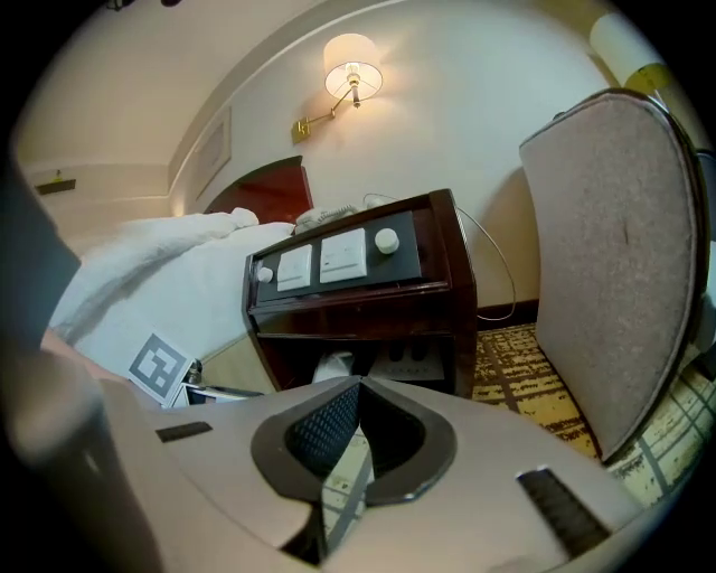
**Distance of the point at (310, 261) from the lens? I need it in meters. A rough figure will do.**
approx. 0.32 meters

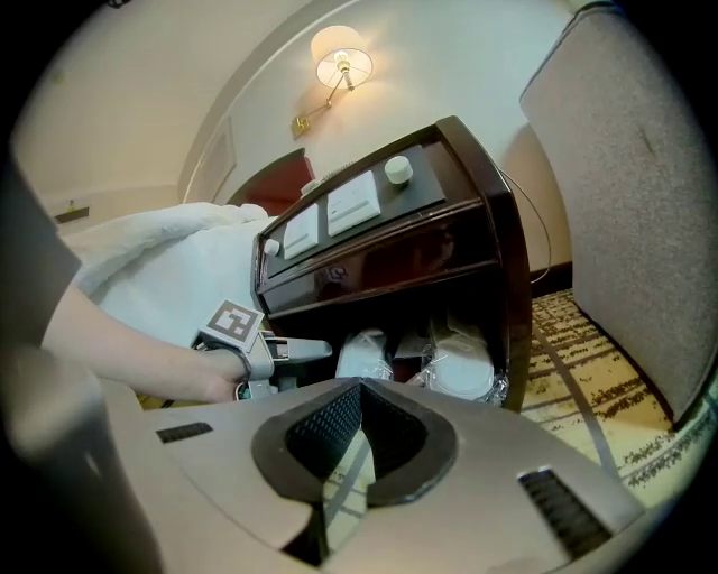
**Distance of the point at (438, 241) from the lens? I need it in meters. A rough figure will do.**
approx. 0.18 meters

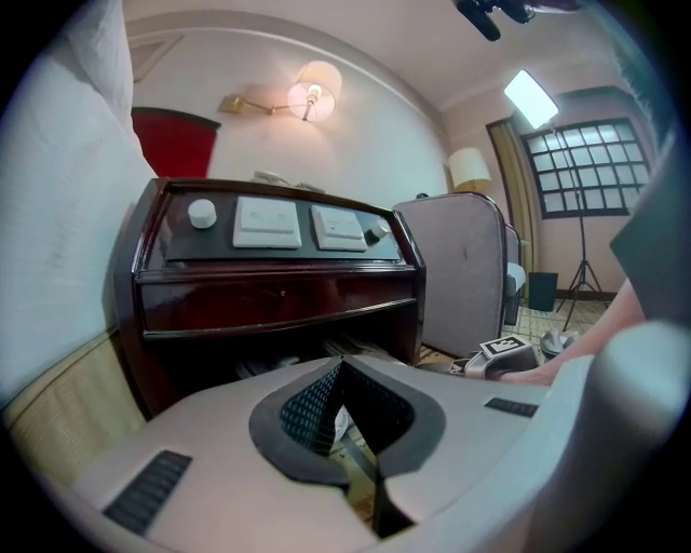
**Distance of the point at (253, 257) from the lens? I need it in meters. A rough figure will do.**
approx. 0.19 meters

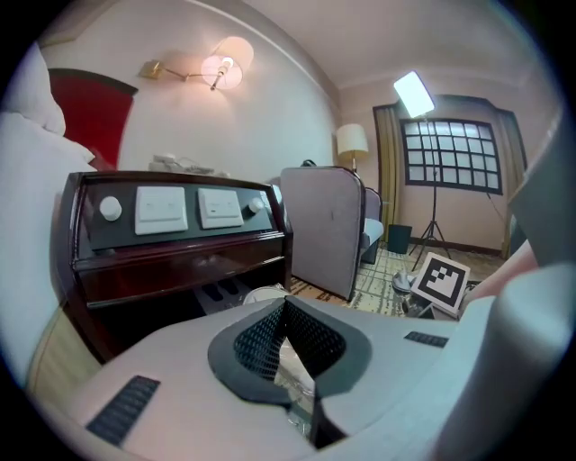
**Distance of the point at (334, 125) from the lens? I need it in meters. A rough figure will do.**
approx. 1.76 meters

